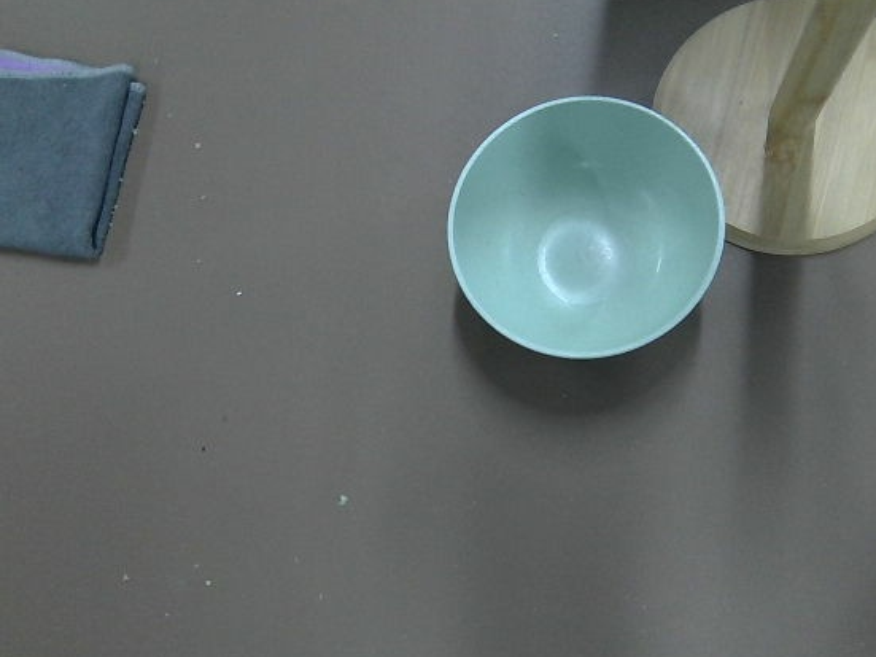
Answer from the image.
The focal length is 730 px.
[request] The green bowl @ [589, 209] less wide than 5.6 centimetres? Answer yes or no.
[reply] no
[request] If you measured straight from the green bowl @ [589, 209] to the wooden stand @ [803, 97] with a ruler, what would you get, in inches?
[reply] Best guess: 4.7 inches.
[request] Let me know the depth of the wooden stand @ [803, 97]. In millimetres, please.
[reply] Roughly 361 millimetres from the viewpoint.
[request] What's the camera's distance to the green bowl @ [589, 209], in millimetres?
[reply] The green bowl @ [589, 209] sits about 408 millimetres away.
